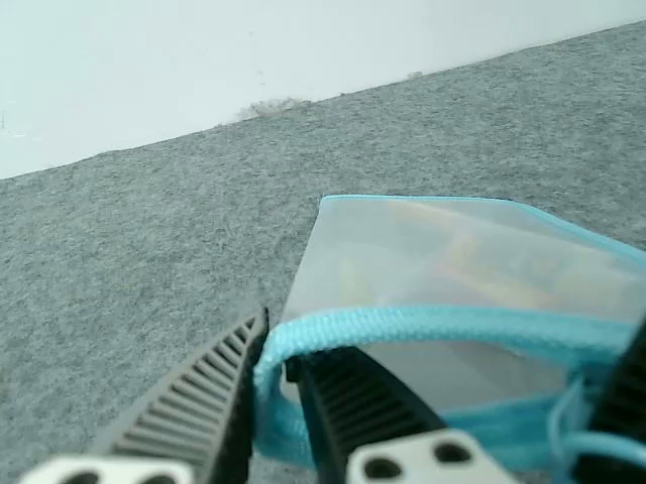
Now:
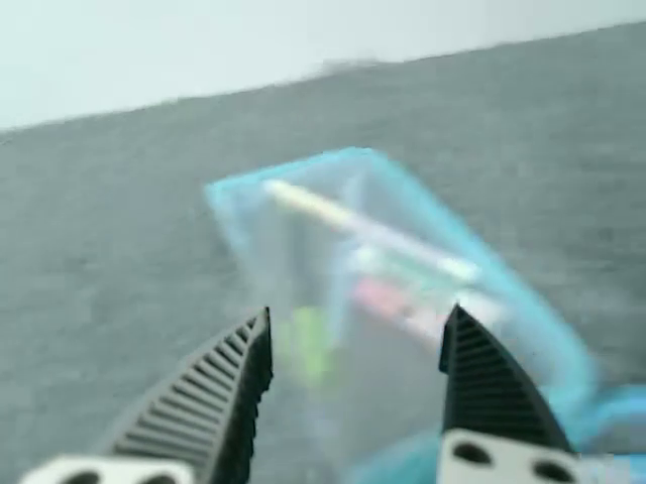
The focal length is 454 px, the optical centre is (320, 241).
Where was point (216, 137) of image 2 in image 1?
[142, 187]
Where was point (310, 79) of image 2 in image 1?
[237, 123]
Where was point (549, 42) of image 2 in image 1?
[462, 71]
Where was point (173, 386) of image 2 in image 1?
on the gripper
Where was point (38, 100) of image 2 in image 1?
out of view
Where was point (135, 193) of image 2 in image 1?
[55, 251]
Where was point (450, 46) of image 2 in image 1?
[370, 82]
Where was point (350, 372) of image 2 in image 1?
hidden
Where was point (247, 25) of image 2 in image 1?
[167, 76]
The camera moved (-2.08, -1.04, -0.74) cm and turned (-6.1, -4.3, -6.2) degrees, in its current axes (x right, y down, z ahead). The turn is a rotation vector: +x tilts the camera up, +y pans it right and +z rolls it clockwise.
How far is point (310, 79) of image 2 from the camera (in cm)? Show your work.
In image 1: (237, 123)
Lens distortion: small
Corrected for the turn = (237, 123) rotated by (6.1, 4.3, 6.2) degrees = (286, 65)
Parallax in x = 286 - 310 = -24 px
Pixels from centre = 286 - 320 = -34 px
Depth = (focal length · move right - pixels from centre · move ahead) / parallax = (454 · (-2.08) - (-34) · (-0.74)) / (-24) = (-944.32 - 25.16) / (-24) = -969.48 / (-24) = 40.4 cm
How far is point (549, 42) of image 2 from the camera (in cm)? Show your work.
In image 1: (462, 71)
Lens distortion: small
Corrected for the turn = (462, 71) rotated by (6.1, 4.3, 6.2) degrees = (530, 27)
Parallax in x = 530 - 549 = -19 px
Pixels from centre = 530 - 320 = 210 px
Depth = (focal length · move right - pixels from centre · move ahead) / parallax = (454 · (-2.08) - 210 · (-0.74)) / (-19) = (-944.32 - (-155.4)) / (-19) = -788.92 / (-19) = 41.5 cm
